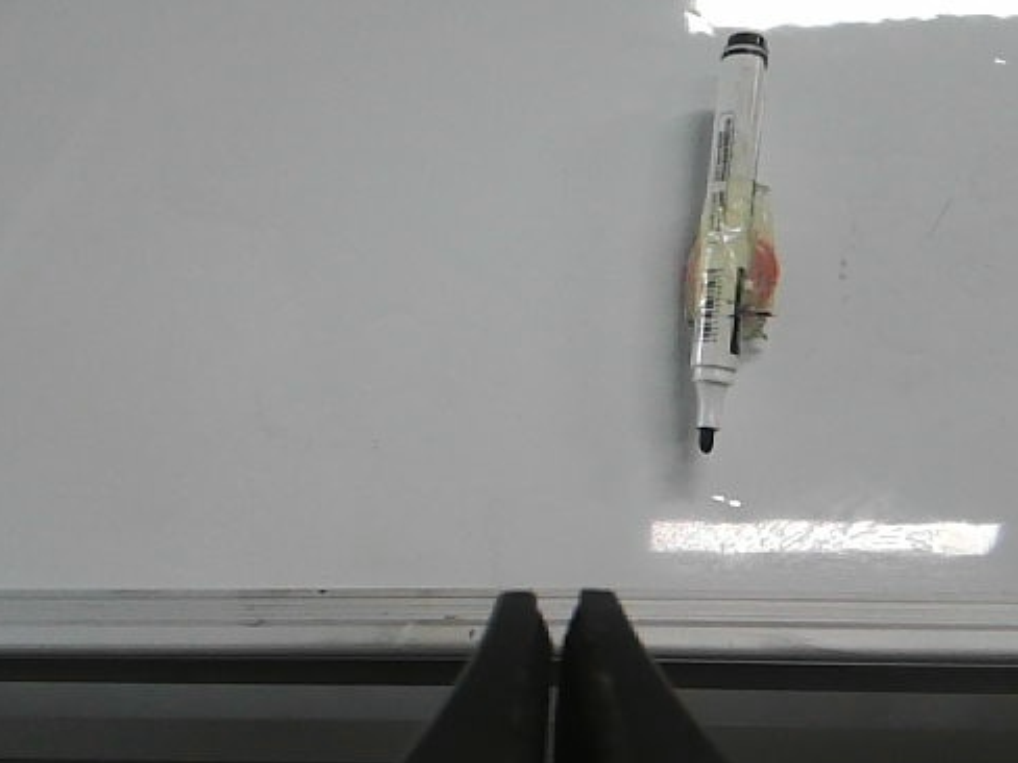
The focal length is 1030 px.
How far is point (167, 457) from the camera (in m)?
0.335
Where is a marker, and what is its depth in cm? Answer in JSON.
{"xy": [729, 305], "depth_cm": 31.8}
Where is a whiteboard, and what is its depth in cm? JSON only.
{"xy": [293, 222], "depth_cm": 35.2}
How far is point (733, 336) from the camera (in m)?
0.317
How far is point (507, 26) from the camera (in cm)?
36.7
